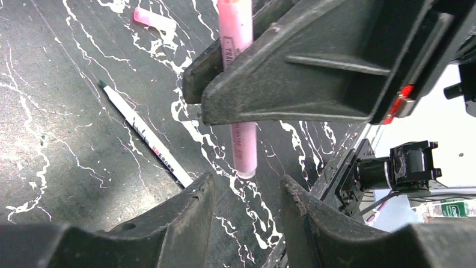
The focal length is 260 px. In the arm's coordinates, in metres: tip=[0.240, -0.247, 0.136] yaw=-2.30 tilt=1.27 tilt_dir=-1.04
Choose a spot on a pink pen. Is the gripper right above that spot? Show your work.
Pink pen: at (243, 147)
Where the gripper would land: (152, 192)
Gap right in the image ≈ -0.029 m (measured parallel to the ground, though from here the point appears right of the landing spot)
Gap up in the image ≈ 0.008 m
Image right, in the arm's axes = (cos(yaw), sin(yaw)) = (cos(-2.30), sin(-2.30)) = (-0.666, -0.746)
Image up, in the arm's axes = (-sin(yaw), cos(yaw)) = (0.746, -0.666)
Move = gap right * image right + gap up * image up = -0.029 * (-0.666, -0.746) + 0.008 * (0.746, -0.666) = (0.025, 0.016) m
Target = tip + move = (0.240, -0.247) + (0.025, 0.016) = (0.265, -0.231) m
Distance to move = sqrt(0.025^2 + 0.016^2) = 0.030 m
Lined up (within 0.02 m)? 0.030 >= 0.02, so no
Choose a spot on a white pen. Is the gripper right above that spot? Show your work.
White pen: at (131, 117)
Where the gripper would land: (152, 192)
Gap right in the image ≈ -0.029 m
Gap up in the image ≈ 0.061 m
Image right, in the arm's axes = (cos(yaw), sin(yaw)) = (cos(-2.30), sin(-2.30)) = (-0.666, -0.746)
Image up, in the arm's axes = (-sin(yaw), cos(yaw)) = (0.746, -0.666)
Move = gap right * image right + gap up * image up = -0.029 * (-0.666, -0.746) + 0.061 * (0.746, -0.666) = (0.065, -0.019) m
Target = tip + move = (0.240, -0.247) + (0.065, -0.019) = (0.305, -0.266) m
Distance to move = sqrt(0.065^2 + (-0.019)^2) = 0.068 m
Lined up (within 0.02 m)? 0.068 >= 0.02, so no
